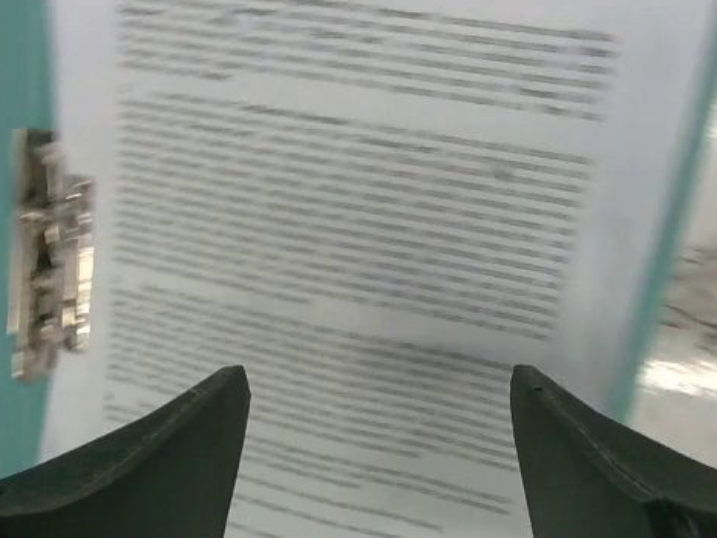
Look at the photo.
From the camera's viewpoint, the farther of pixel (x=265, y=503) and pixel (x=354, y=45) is pixel (x=265, y=503).
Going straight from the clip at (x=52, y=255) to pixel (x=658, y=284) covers 0.22m.
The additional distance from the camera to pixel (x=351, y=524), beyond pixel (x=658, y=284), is 0.04m.
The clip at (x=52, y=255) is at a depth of 0.24m.
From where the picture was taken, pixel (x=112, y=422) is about 0.25m away.
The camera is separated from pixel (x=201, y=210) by 0.22m.
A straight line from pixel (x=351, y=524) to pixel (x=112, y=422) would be 0.11m long.
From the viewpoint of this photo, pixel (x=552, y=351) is 0.20m away.
